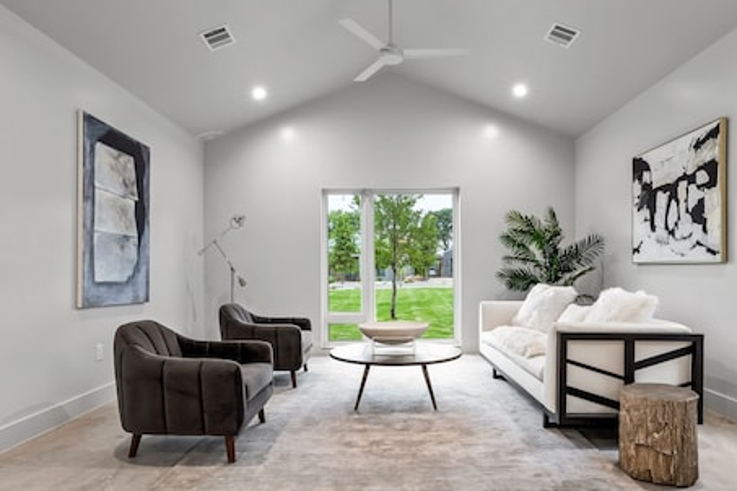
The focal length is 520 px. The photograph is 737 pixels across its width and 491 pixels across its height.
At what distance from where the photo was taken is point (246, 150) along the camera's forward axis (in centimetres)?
656

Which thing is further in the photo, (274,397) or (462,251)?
(462,251)

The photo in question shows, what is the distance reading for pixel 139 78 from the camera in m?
4.61

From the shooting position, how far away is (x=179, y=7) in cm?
390

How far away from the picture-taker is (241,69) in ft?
16.7

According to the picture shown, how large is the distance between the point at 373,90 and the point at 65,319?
4.27 metres

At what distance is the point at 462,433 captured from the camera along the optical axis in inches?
127

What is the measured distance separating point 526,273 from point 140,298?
409 centimetres

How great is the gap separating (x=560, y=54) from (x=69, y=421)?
4.90 metres

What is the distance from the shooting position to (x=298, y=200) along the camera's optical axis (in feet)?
21.2

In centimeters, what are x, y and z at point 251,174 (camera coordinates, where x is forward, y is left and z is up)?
(652, 141, 84)

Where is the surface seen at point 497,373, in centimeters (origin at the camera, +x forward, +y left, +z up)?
(491, -125, -124)

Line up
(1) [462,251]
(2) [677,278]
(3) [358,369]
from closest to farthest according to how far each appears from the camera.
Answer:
(2) [677,278], (3) [358,369], (1) [462,251]

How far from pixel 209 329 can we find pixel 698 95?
18.2 feet

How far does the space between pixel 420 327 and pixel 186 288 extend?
3.05 m

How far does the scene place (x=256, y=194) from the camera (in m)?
6.50

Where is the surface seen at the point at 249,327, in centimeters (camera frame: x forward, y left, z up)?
(482, 108, -76)

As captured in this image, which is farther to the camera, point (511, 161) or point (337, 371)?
point (511, 161)

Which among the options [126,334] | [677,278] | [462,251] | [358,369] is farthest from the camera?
[462,251]

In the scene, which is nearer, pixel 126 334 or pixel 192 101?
pixel 126 334

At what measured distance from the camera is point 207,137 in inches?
251

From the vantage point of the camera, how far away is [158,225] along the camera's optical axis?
5.30 m

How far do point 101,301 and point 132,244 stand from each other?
0.66 meters
